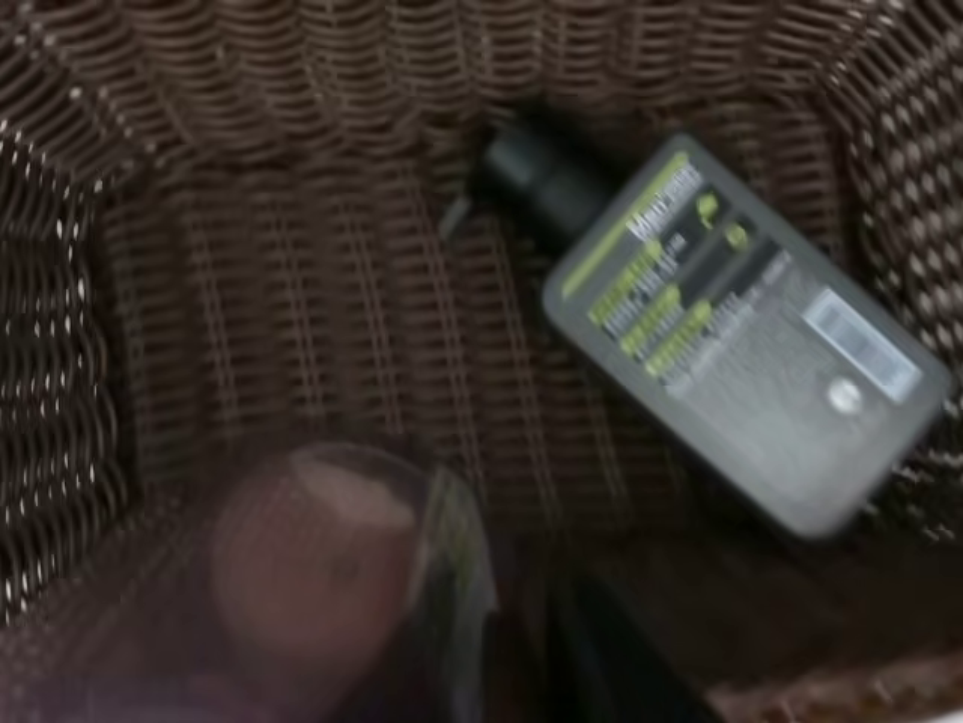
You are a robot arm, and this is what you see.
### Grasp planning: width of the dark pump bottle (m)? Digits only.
0.060

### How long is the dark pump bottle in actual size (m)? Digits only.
0.133

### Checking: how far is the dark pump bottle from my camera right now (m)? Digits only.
0.232

